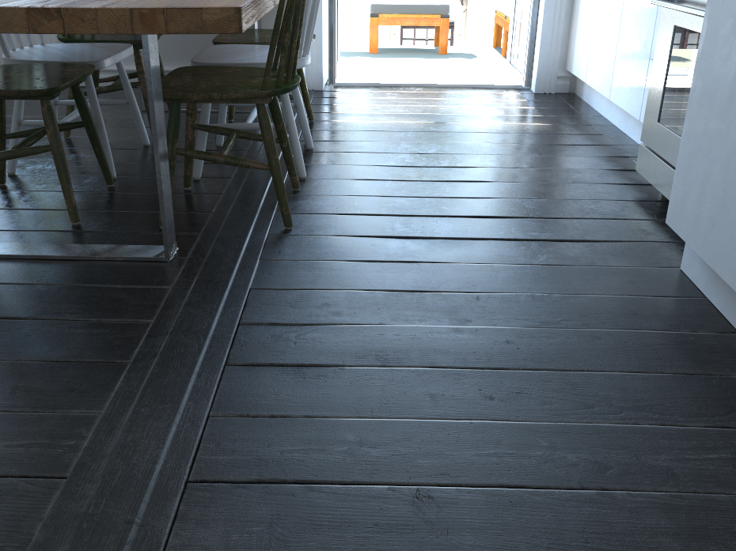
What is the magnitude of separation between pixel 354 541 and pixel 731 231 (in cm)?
109

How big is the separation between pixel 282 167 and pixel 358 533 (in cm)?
183

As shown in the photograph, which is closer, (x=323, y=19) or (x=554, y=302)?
(x=554, y=302)

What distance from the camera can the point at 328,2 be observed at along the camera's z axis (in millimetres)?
3720

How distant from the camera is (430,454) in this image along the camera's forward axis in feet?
4.30

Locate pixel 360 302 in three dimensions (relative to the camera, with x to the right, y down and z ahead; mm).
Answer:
(-20, 67, 1799)

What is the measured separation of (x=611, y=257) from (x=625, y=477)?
938 millimetres

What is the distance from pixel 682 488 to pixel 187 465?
861 mm

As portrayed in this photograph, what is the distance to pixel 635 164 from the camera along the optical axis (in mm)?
2853

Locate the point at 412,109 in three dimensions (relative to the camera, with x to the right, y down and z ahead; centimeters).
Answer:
(24, -88, 364)

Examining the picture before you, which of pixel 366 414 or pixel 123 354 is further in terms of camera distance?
pixel 123 354

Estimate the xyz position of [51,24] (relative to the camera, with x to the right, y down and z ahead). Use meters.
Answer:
(-0.75, -0.60, 1.59)

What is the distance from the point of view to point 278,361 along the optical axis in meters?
1.56

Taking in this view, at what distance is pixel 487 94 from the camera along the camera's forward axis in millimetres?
3989

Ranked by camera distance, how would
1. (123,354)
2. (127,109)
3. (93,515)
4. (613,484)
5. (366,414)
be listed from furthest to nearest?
(127,109), (123,354), (366,414), (613,484), (93,515)

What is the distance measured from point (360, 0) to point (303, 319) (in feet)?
35.6

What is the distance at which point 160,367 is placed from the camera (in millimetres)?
1521

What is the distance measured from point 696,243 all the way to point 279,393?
1.09m

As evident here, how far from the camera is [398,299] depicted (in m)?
1.82

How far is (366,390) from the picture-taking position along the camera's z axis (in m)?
1.47

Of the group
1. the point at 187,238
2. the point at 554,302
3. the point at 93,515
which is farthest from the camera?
the point at 187,238

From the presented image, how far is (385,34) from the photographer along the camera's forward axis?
38.6ft
